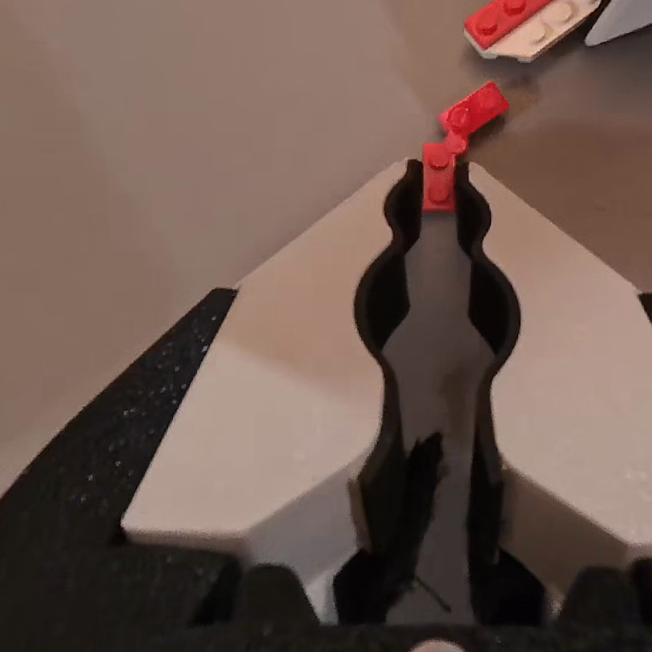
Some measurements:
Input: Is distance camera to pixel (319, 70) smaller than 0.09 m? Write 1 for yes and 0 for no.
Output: 0
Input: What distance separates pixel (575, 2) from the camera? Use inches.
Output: 5.4 in
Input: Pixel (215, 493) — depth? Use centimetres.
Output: 7.4 cm
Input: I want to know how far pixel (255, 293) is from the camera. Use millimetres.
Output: 98 mm
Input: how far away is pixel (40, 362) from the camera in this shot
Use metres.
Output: 0.171 m
